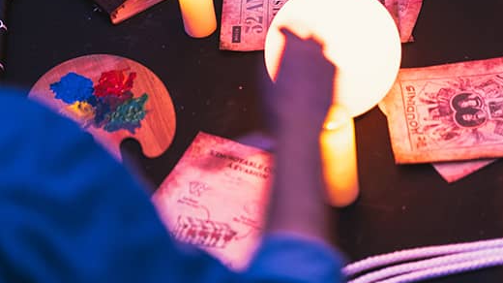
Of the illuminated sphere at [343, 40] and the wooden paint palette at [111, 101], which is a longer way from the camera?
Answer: The wooden paint palette.
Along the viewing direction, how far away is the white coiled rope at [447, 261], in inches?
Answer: Roughly 59.4 inches.
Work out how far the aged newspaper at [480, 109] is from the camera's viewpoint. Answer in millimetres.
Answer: Roughly 1667 millimetres.
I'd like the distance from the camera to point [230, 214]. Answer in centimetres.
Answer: Roughly 159.3 centimetres.
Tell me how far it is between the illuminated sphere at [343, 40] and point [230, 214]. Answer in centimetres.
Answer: Roughly 29.6 centimetres.
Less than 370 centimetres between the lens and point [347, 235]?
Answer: Yes.
